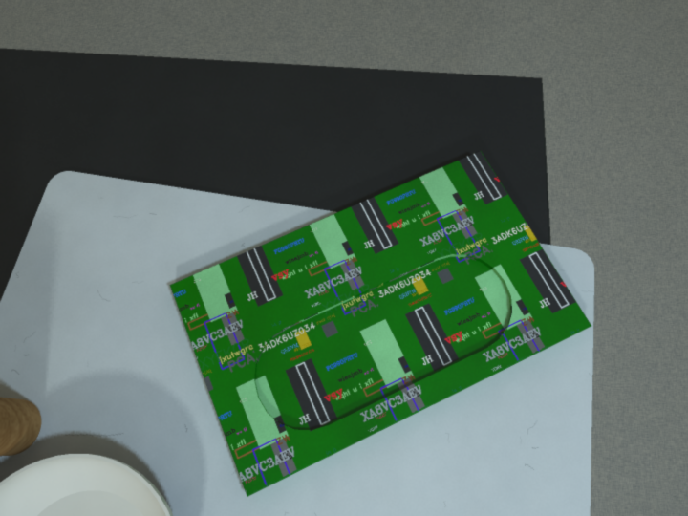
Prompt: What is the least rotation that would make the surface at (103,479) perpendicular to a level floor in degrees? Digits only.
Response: 55

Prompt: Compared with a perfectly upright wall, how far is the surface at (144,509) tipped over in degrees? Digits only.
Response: 60

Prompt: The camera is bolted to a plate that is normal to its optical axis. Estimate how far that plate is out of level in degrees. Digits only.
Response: 19

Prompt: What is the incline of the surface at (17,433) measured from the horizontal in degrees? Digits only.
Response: 90

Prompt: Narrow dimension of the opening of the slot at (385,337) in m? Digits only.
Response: 0.05

